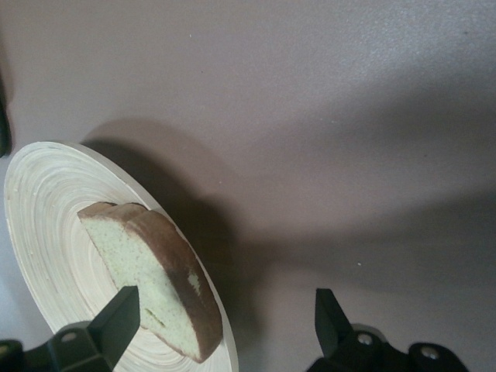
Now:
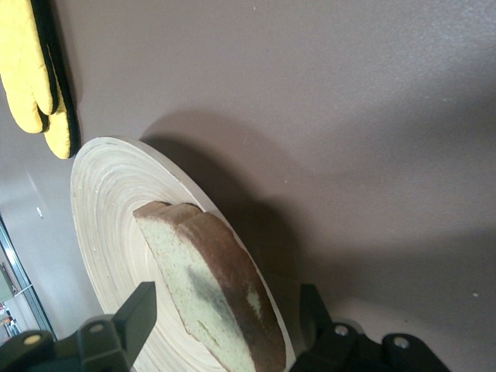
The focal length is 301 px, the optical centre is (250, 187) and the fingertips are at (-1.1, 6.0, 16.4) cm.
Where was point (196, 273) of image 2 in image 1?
[143, 263]
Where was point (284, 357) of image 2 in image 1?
[221, 327]
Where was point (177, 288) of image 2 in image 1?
[125, 281]
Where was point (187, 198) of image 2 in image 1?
[133, 198]
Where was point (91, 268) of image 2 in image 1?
[28, 272]
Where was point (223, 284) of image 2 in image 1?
[168, 269]
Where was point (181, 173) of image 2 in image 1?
[127, 176]
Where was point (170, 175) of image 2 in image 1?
[116, 178]
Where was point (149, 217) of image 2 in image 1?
[96, 216]
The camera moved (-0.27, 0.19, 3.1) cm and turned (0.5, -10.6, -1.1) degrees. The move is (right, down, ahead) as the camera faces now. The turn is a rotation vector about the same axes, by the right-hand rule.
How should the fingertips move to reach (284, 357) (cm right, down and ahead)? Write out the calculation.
Same point in image 1: (221, 327)
Lens distortion: small
With the camera's turn undone = (221, 327) rotated by (-0.5, 10.6, 1.1) degrees = (274, 330)
Disparity in y = 330 - 357 = -27 px
Pixels from centre = 330 - 187 = 143 px
Depth = (focal length * move down - pixels from centre * move ahead) / disparity = (301 * 0.19 - 143 * 3.1) / (-27) = (57.19 - 443.3) / (-27) = -386.11 / (-27) = 14.3 cm
Right of the camera = (x - centre x) * depth / focal length = (284 - 250) * 14.3 / 301 = 1.6 cm
Down from the camera = (y - centre y) * depth / focal length = (357 - 187) * 14.3 / 301 = 8.1 cm
From the fingertips = (right, down, depth) - fingertips = (1.6, 8.1, 14.3) - (-1.1, 6.0, 16.4) = (2.7, 2.1, -2.1) cm
Would the fingertips close on that exact spot? no
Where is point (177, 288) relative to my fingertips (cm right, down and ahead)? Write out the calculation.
Same point in image 1: (125, 281)
Lens distortion: small
With the camera's turn undone = (125, 281) rotated by (-0.5, 10.6, 1.1) degrees = (184, 277)
Disparity in y = 277 - 288 = -11 px
Pixels from centre = 277 - 187 = 90 px
Depth = (focal length * move down - pixels from centre * move ahead) / disparity = (301 * 0.19 - 90 * 3.1) / (-11) = (57.19 - 279) / (-11) = -221.81 / (-11) = 20.2 cm
Right of the camera = (x - centre x) * depth / focal length = (177 - 250) * 20.2 / 301 = -4.9 cm
Down from the camera = (y - centre y) * depth / focal length = (288 - 187) * 20.2 / 301 = 6.8 cm
From the fingertips = (right, down, depth) - fingertips = (-4.9, 6.8, 20.2) - (-1.1, 6.0, 16.4) = (-3.8, 0.8, 3.8) cm
Would the fingertips close on that exact spot? no
